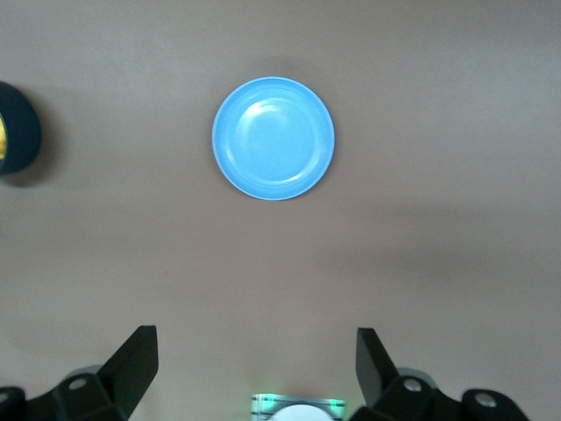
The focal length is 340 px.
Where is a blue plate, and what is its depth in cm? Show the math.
Pixel: (273, 133)
Edge pixels: (273, 77), (273, 199)
Size in the image = 199 - 77 = 122 px
Actual size ≈ 19.9 cm
Depth = focal length · actual size / size in the image = 340 · 19.9 / 122 = 55.5 cm
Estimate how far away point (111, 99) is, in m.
0.573
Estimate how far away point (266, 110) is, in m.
0.561
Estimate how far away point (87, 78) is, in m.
0.567
